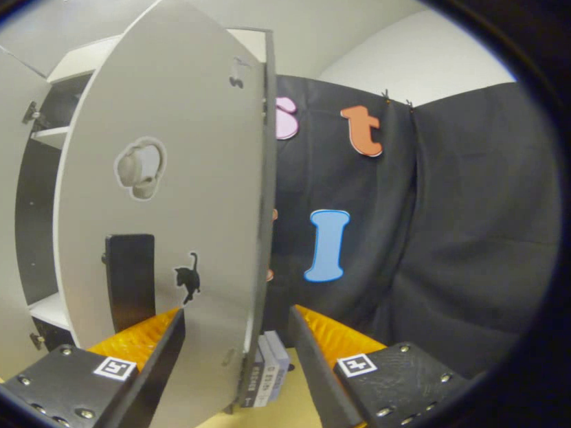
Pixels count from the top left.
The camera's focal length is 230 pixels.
Of the point at (238, 333) and the point at (348, 283), the one in front from the camera's view is the point at (238, 333).
The range from the camera to the point at (218, 103) is 230 millimetres.
Along the camera's viewing axis, the point at (290, 266) is 810 millimetres out.
The z-distance from the camera to the point at (297, 69) is 1870 millimetres.
The point at (268, 165) is more remote from the camera than the point at (218, 108) by 89 millimetres.
